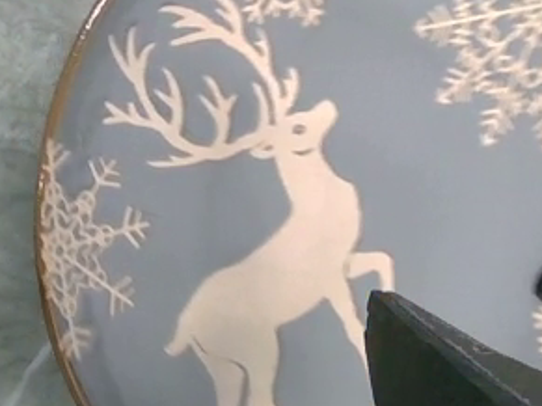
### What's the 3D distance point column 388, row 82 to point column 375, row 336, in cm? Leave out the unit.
10.6

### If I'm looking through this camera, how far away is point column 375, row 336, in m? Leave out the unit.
0.146

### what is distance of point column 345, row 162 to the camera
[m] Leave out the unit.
0.225

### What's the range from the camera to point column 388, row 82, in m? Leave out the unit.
0.230

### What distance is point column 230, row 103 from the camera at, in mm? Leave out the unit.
198

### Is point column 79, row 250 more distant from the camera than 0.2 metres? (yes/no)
no

